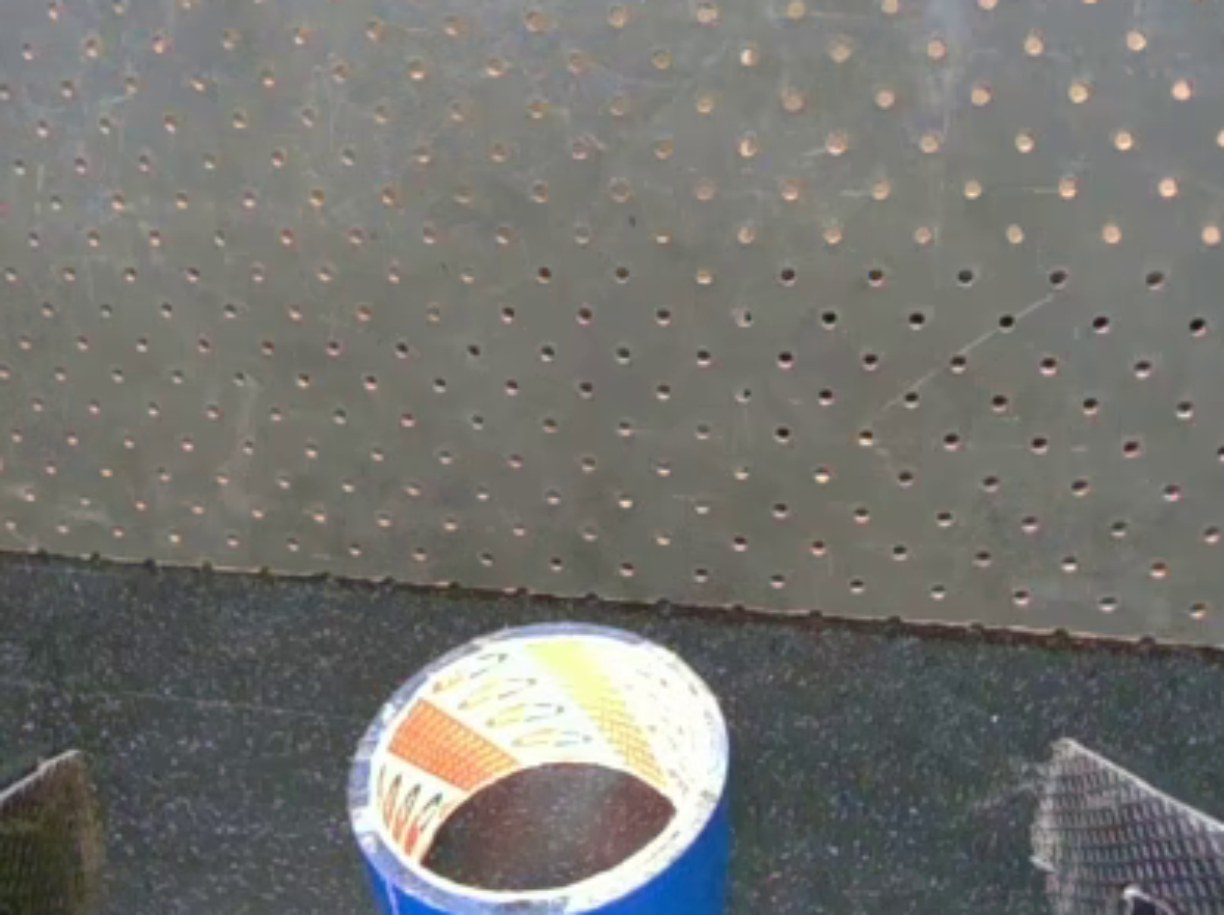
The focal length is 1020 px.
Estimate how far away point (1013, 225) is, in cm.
28.6
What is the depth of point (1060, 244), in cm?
28.5
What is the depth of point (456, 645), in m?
0.35
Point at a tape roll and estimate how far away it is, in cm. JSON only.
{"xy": [562, 698], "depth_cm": 28.2}
